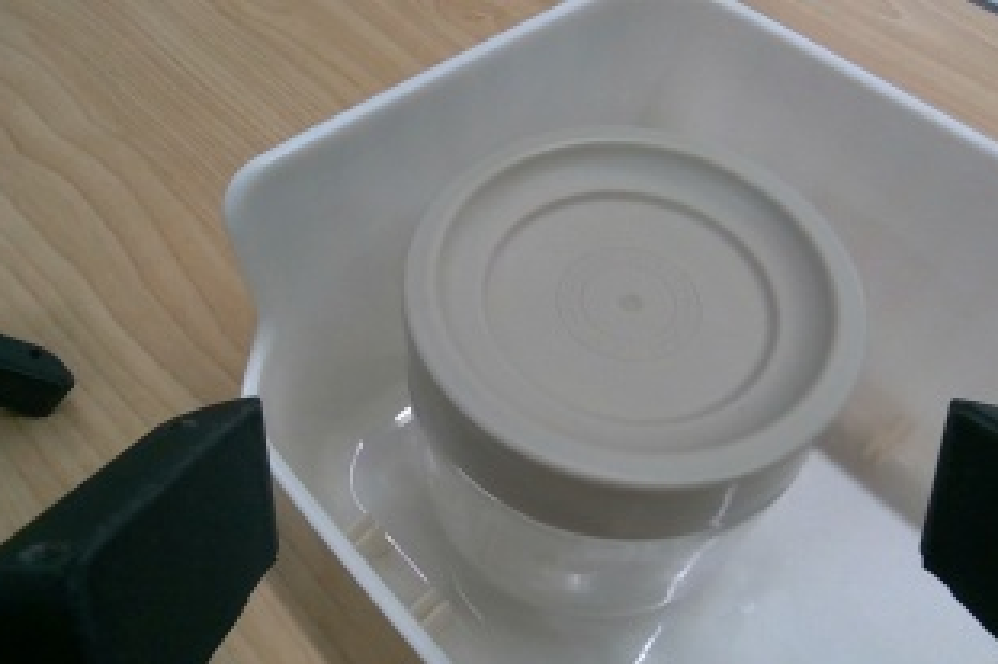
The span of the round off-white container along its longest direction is 4.4 in.
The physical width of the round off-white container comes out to 2.8 in.
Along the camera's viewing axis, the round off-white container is 4.8 in out.
